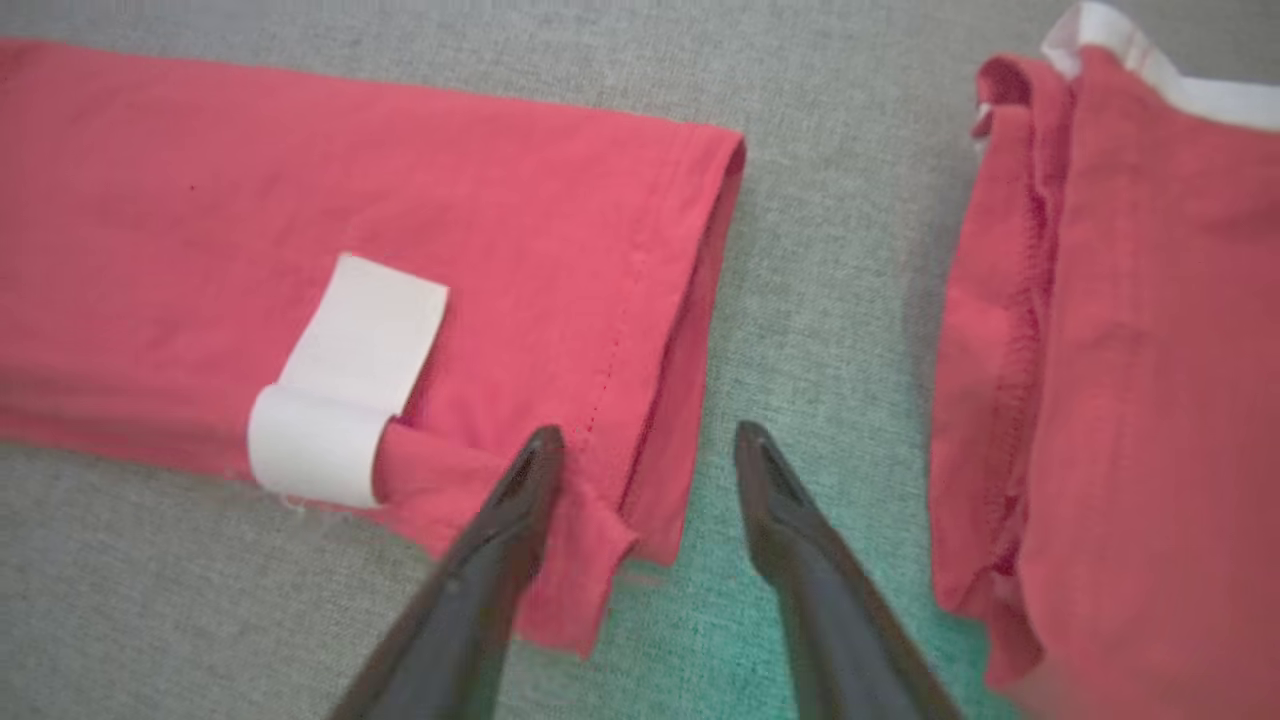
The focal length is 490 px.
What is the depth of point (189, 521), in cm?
12.1
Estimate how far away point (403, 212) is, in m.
0.127
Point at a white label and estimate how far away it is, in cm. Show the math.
Pixel: (349, 369)
Edge pixels: (300, 498), (382, 265)
Apparent span = √((382 − 300)² + (498 − 265)²) = 247 px
Physical span ≈ 5.9 cm
Distance from the camera = focal length × physical span / apparent span = 490 × 5.9 / 247 = 11.7 cm
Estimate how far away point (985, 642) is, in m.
0.110
